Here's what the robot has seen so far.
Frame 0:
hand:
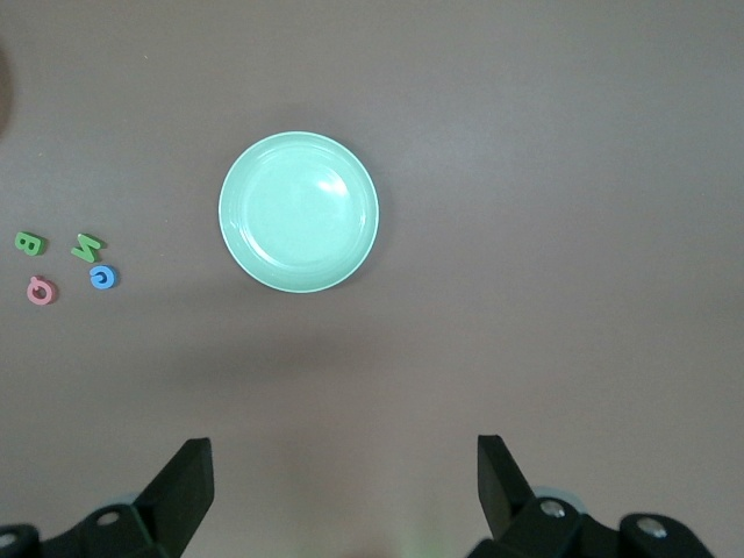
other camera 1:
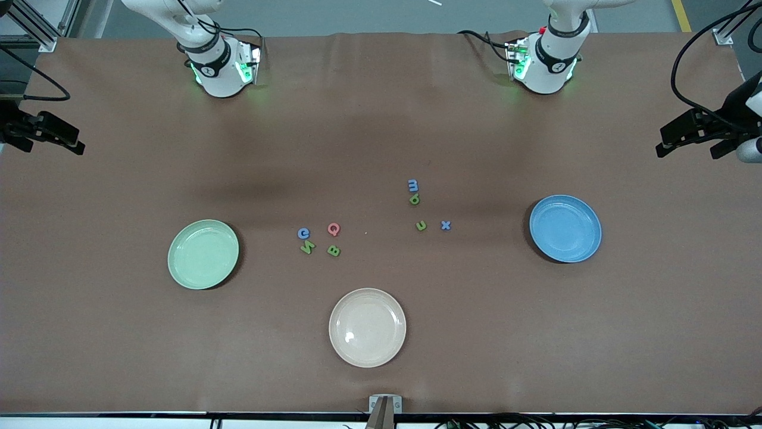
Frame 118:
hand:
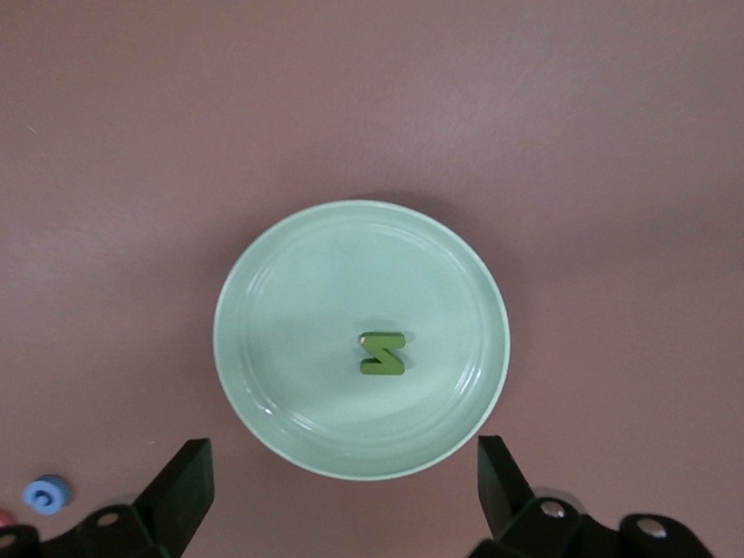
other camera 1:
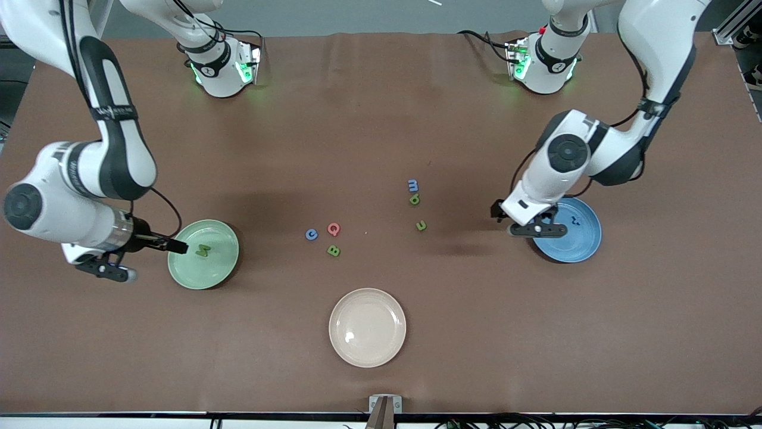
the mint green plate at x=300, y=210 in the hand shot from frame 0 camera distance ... 578 millimetres
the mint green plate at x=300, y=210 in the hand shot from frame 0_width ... 199 millimetres
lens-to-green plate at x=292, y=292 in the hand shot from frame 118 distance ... 314 millimetres
